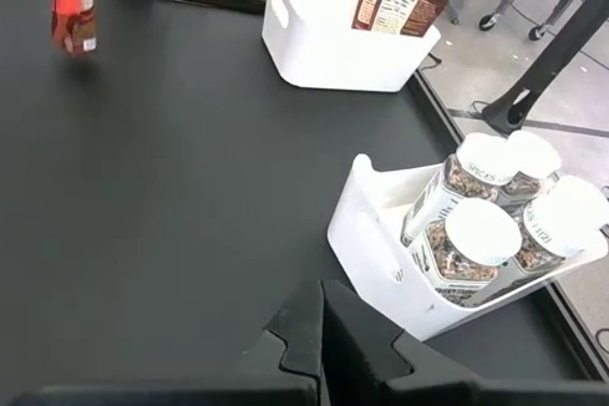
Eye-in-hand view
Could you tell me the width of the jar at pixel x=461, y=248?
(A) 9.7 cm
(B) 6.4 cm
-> B
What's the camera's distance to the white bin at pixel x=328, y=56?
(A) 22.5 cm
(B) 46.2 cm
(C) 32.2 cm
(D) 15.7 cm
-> B
